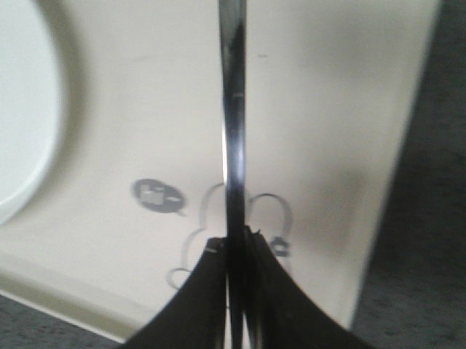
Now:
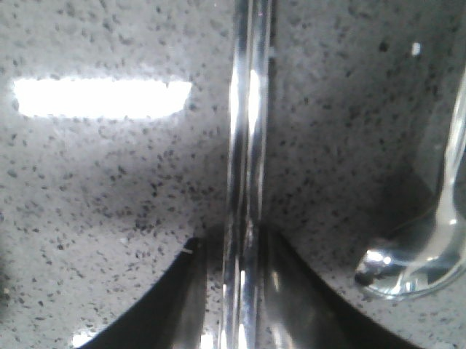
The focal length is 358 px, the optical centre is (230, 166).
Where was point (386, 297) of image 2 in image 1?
out of view
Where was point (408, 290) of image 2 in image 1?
out of view
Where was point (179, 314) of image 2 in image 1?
on the gripper
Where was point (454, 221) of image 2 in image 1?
out of view
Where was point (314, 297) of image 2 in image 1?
on the gripper
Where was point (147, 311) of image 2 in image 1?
on the gripper
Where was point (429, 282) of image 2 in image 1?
out of view
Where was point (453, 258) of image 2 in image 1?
out of view
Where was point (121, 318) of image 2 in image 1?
on the gripper
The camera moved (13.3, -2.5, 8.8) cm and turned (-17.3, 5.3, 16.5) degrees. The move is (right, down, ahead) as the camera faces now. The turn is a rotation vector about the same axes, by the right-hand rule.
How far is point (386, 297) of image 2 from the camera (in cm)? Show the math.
Same point in image 1: out of view, so can't triangulate
Depth by eye ≈ 13.3 cm
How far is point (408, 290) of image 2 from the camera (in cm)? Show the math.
Same point in image 1: out of view, so can't triangulate
Depth by eye ≈ 13.2 cm
